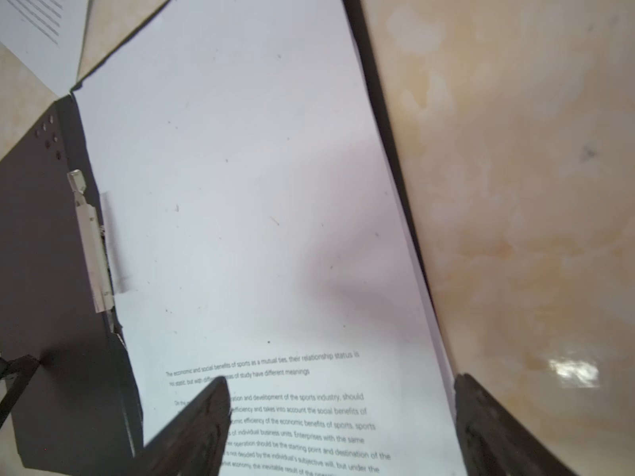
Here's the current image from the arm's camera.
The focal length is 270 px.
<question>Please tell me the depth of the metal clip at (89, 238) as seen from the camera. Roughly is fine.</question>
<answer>Roughly 22 cm from the viewpoint.</answer>
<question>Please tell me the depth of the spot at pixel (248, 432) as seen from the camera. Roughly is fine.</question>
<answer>Roughly 17 cm from the viewpoint.</answer>
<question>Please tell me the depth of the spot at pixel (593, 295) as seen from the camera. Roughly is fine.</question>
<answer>Roughly 9 cm from the viewpoint.</answer>
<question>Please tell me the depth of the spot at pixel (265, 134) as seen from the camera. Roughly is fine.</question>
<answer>Roughly 14 cm from the viewpoint.</answer>
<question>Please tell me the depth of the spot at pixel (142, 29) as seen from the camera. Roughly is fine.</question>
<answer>Roughly 19 cm from the viewpoint.</answer>
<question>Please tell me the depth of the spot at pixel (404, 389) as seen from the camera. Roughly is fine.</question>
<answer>Roughly 12 cm from the viewpoint.</answer>
